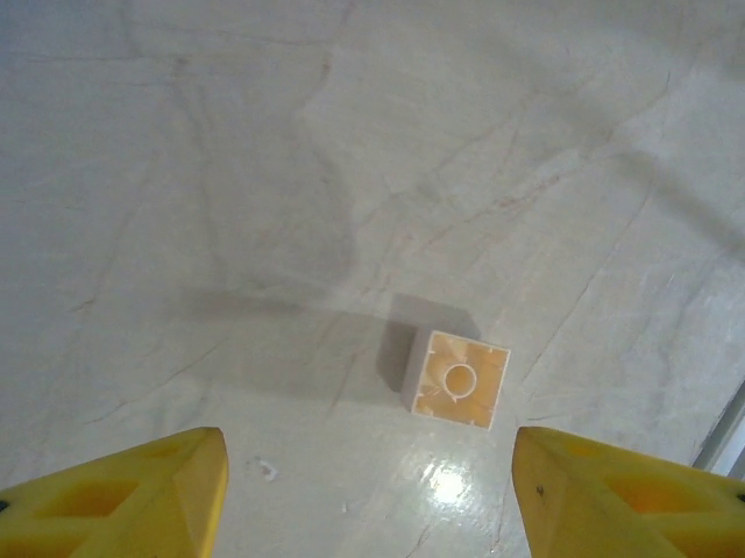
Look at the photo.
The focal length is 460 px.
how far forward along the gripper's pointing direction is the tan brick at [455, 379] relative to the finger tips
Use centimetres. 6.6 centimetres
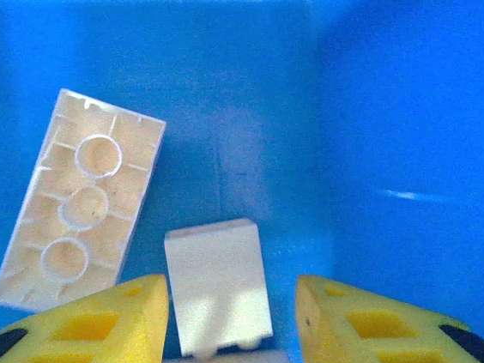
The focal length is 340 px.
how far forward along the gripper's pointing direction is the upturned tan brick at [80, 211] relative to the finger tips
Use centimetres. 1.7 centimetres
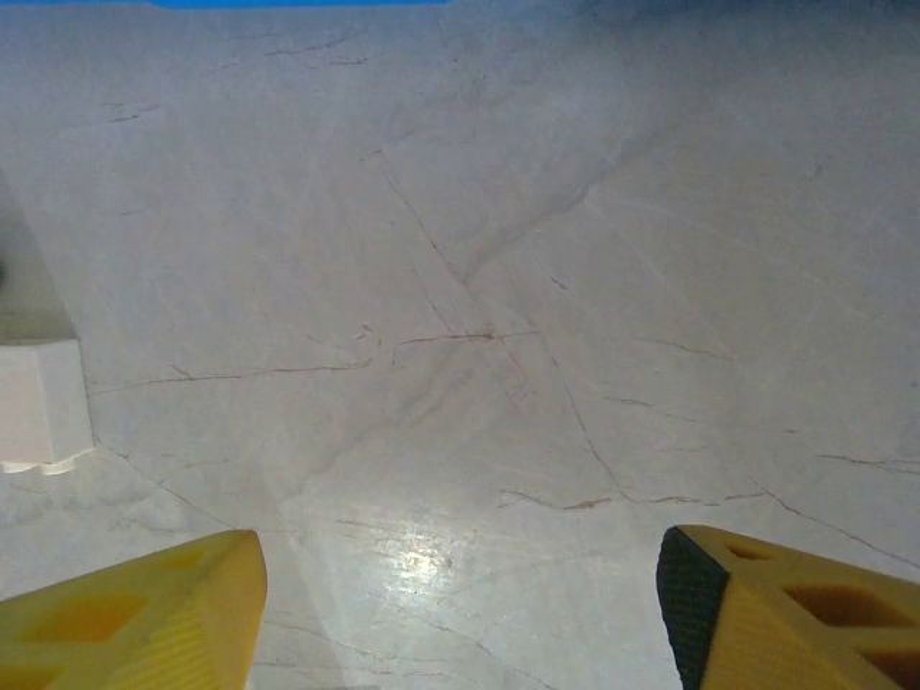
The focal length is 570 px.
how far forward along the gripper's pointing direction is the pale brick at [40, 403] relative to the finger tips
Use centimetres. 7.9 centimetres
